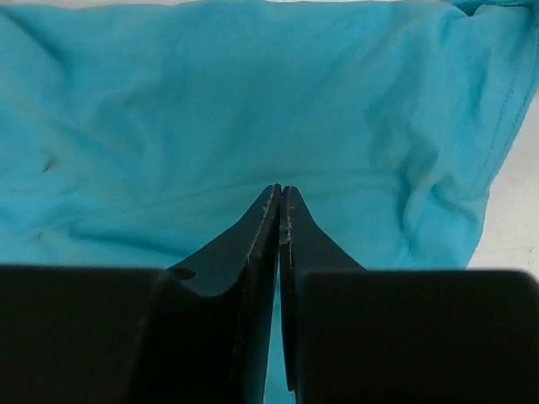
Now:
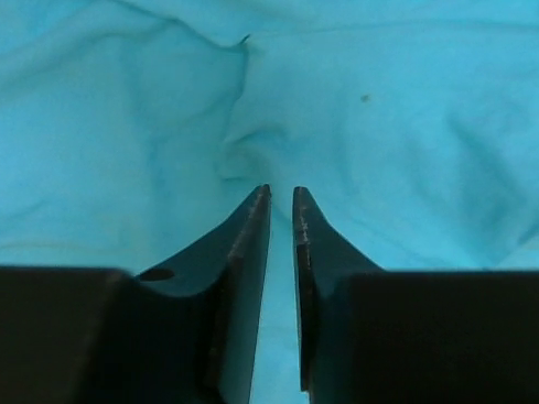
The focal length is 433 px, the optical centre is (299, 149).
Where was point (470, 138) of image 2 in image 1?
[261, 68]
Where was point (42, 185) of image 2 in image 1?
out of view
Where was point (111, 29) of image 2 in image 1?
out of view
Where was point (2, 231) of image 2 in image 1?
out of view
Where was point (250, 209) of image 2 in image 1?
on the gripper
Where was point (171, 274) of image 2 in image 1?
on the gripper
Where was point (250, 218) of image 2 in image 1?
on the gripper
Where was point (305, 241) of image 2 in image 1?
on the gripper
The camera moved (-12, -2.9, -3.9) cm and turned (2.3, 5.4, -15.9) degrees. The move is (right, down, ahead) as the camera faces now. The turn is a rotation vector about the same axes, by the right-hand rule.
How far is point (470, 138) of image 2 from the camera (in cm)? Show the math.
Match in image 1: (261, 68)
Lens distortion: small
With the camera's turn undone = (261, 68) rotated by (-2.3, -5.4, 15.9) degrees = (242, 72)
Shift in x = 242 − 470 = -228 px
Pixels from centre = 242 − 299 = -57 px
Depth = (focal length × move right − pixels from centre × move ahead) ÷ shift = (433 × (-12) − (-57) × (-3.9)) ÷ (-228) = (-5196 − 222.3) ÷ (-228) = -5418.3 ÷ (-228) = 23.8 cm
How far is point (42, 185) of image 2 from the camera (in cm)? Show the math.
Match in image 1: out of view, so can't triangulate
Depth ≈ 22.8 cm
